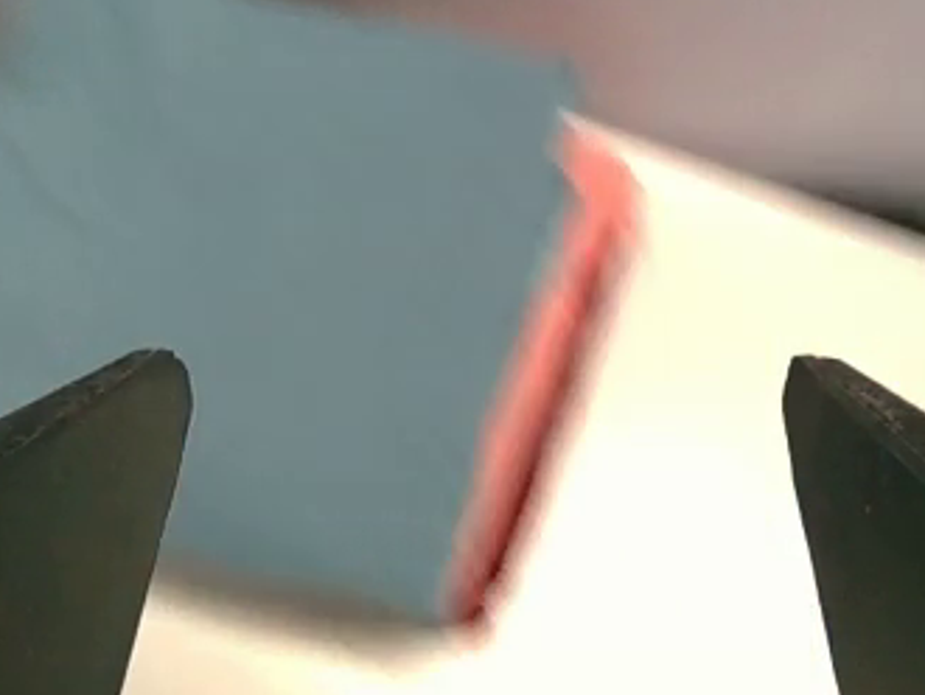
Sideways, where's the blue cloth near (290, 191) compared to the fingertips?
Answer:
left: 8.6 cm
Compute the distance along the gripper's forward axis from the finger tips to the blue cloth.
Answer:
21.1 cm
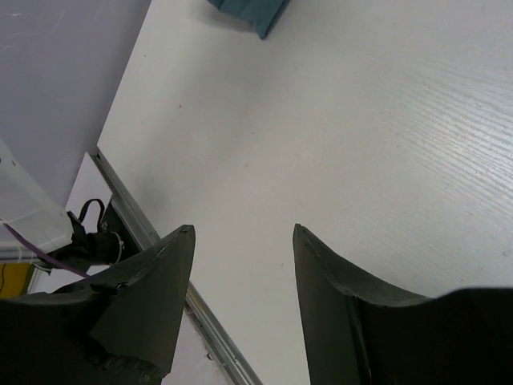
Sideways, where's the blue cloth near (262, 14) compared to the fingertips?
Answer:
right: 1.2 cm
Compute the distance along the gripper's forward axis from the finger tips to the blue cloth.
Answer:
37.6 cm
